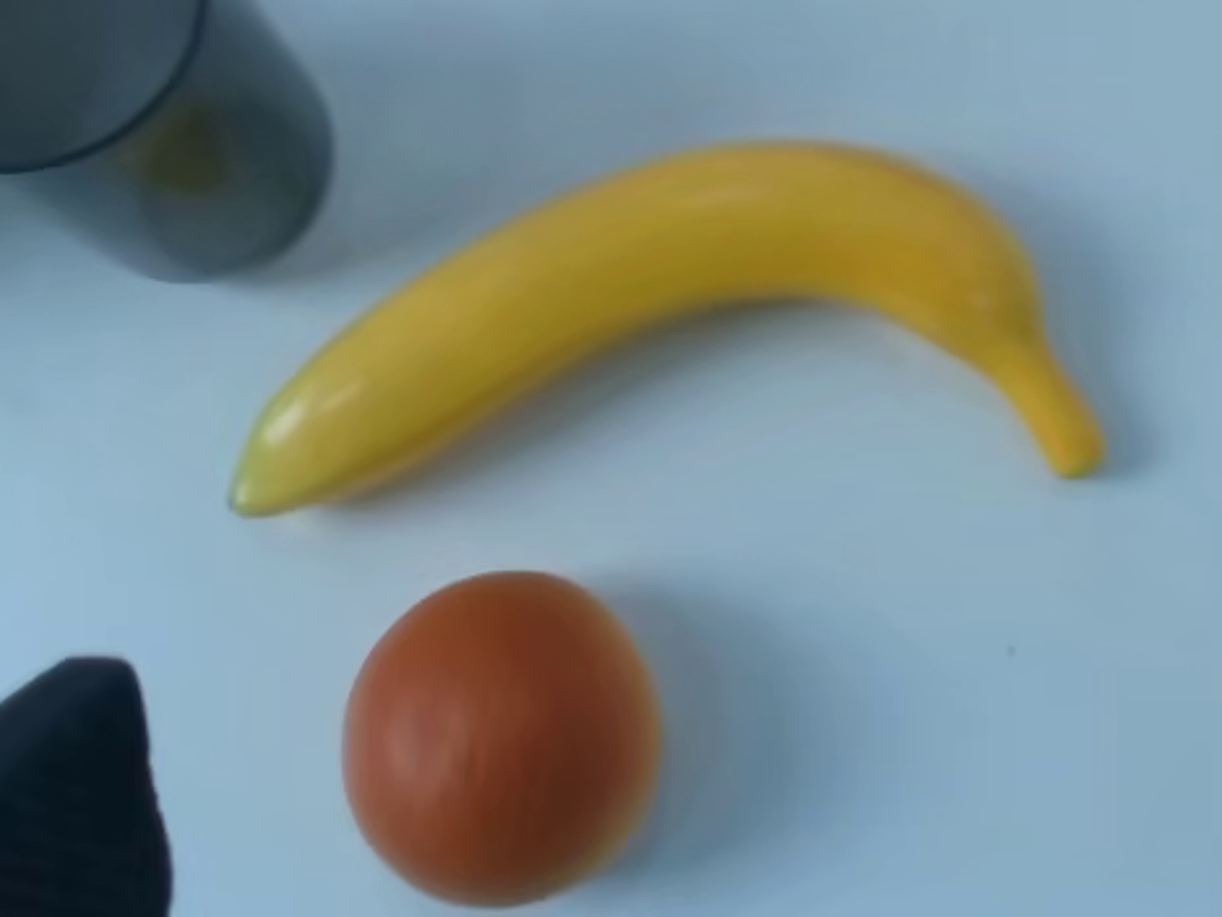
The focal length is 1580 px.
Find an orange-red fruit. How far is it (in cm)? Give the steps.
Location: (498, 709)
Endpoints: (345, 739), (660, 739)
Span in pixels = 660 − 345 = 315 px
True span ≈ 6.4 cm
Distance from the camera = focal length × true span ÷ span in pixels = 1580 × 6.4 ÷ 315 = 32.1 cm
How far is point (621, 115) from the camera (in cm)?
40.6
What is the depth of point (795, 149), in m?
0.374
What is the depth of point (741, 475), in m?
0.380
